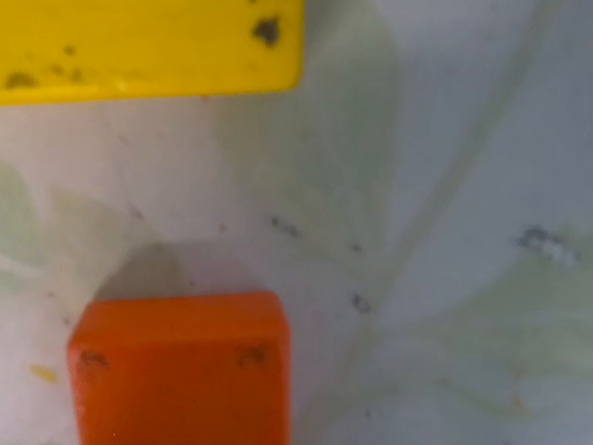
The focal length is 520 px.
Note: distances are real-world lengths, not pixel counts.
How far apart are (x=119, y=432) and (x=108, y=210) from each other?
0.096 feet

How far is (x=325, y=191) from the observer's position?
79 millimetres

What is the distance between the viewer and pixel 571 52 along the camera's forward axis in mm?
81

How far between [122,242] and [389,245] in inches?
1.57

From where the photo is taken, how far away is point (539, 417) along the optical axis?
0.311ft

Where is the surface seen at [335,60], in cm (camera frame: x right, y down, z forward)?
(0.4, -2.0, 7.5)

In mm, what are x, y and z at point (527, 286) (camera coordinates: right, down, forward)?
(34, 10, 89)

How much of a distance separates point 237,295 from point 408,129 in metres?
0.03

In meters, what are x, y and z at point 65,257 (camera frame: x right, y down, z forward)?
(-0.035, 0.005, 0.073)

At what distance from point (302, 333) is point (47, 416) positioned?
0.04 m

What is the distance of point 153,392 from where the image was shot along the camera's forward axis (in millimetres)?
64

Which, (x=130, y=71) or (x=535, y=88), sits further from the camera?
(x=535, y=88)

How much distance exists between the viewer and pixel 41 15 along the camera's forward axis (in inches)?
2.09

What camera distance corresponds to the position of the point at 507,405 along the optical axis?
93 mm

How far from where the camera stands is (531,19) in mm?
79

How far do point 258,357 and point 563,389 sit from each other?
56 mm

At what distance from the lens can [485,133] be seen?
82mm

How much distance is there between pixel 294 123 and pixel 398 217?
0.067 feet

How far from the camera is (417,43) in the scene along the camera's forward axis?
0.08 m

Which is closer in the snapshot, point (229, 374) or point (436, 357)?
point (229, 374)

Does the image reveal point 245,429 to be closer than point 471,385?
Yes
